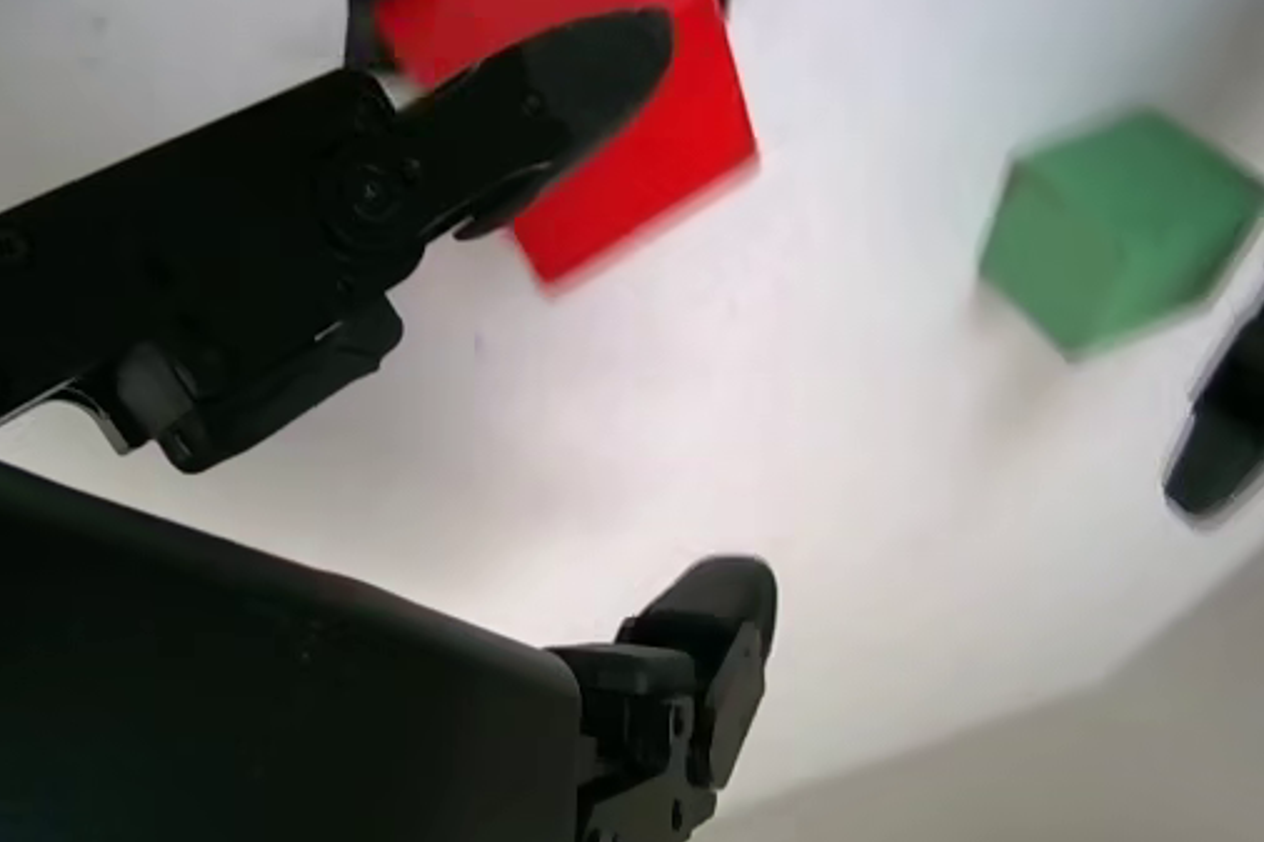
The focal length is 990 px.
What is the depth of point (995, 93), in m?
0.268
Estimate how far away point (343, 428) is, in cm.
27.0
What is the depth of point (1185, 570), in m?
0.700
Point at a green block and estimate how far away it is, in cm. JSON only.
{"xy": [1127, 218], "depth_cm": 26.6}
